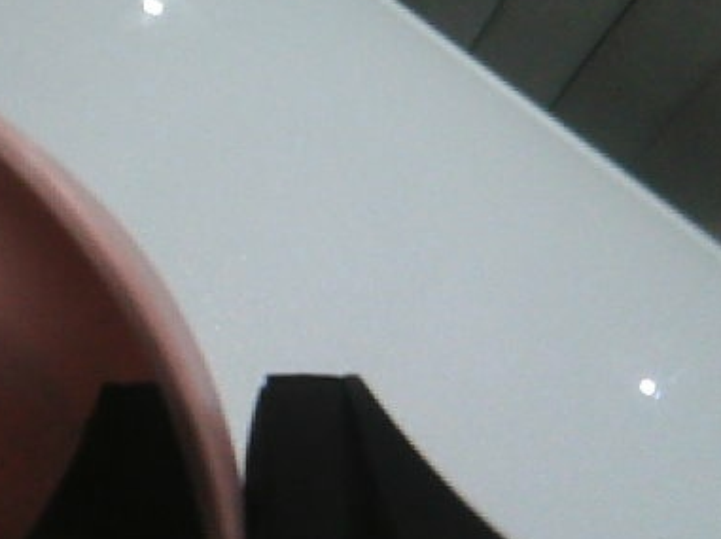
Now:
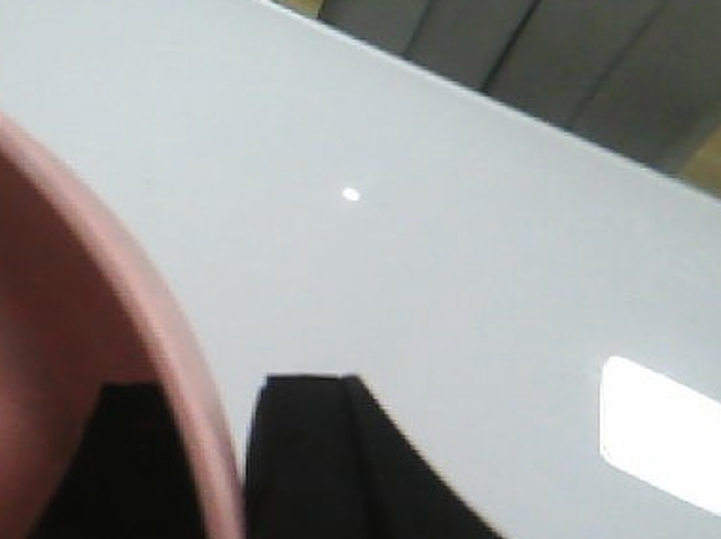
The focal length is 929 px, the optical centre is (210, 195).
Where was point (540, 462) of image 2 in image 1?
out of view
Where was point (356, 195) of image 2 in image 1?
out of view
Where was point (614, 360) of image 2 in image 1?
out of view
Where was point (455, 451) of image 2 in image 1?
out of view
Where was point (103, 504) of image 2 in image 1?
on the gripper
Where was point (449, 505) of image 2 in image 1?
on the gripper
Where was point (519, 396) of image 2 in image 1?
out of view
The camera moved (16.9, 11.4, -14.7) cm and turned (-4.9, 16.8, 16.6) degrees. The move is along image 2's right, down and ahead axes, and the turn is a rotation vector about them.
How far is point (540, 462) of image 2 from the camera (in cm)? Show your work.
In image 1: out of view, so can't triangulate
Estimated depth ≈ 49.3 cm
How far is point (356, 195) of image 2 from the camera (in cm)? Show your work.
In image 1: out of view, so can't triangulate
Estimated depth ≈ 61.0 cm
